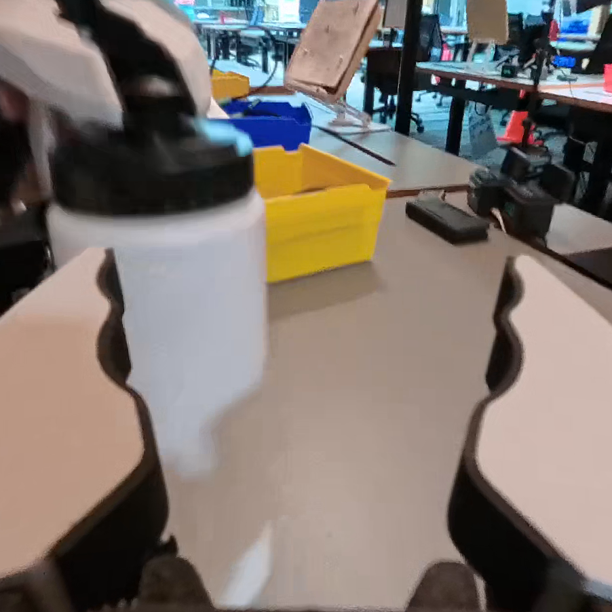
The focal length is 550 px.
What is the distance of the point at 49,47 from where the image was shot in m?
0.161

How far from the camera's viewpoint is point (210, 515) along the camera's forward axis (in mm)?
339

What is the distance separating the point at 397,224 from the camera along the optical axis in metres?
0.782

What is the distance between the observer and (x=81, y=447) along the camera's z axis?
7.6cm

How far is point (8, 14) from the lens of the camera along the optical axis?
0.578 ft

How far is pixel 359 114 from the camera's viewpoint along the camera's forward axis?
4.501ft

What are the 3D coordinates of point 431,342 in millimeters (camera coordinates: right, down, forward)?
(116, 30, 509)

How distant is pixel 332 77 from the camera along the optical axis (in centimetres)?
124.2

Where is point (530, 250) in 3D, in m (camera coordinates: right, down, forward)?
(0.292, -0.078, 0.707)

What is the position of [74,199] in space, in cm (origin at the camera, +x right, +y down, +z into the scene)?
(-6.8, -3.3, 16.0)

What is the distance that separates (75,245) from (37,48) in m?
0.061

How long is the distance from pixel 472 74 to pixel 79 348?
2994mm

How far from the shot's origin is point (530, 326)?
10.0 cm

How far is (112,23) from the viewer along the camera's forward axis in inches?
7.99
